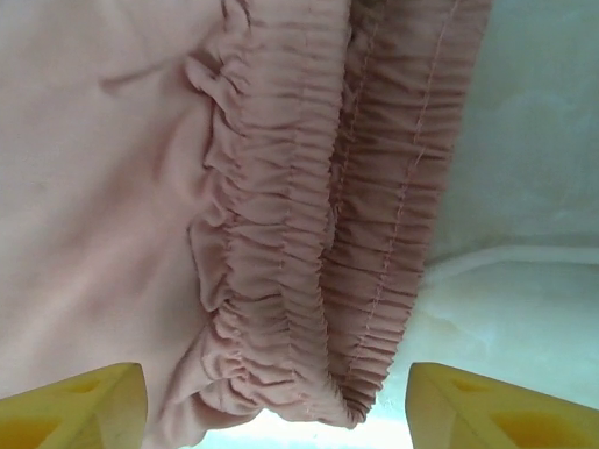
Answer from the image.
Depth estimate for the point at x=436, y=354, please. -> Depth: 14.4 centimetres.
i need the depth for the point at x=463, y=427 -> Approximately 7.1 centimetres.
How far away does the point at x=205, y=113 sit from the point where this was shot? -> Depth: 13.3 centimetres.
Which is the closer of the two, the point at x=521, y=341 or the point at x=273, y=145? -> Going with the point at x=273, y=145.
How far does the point at x=318, y=104 lie from the point of view of this shot? -> Approximately 11.4 centimetres.
Estimate how far from the lens the point at x=318, y=48 is. -> Estimated at 11.3 centimetres.
Give the 3D distance separating the point at x=521, y=341 and the point at x=318, y=48. -> Best guess: 10.3 centimetres.
